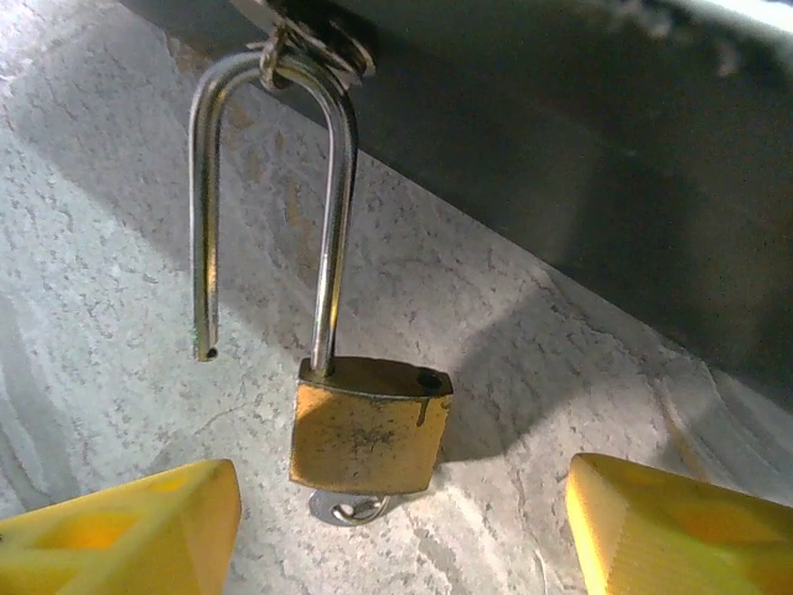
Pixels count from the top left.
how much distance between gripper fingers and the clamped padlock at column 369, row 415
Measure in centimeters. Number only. 1.6
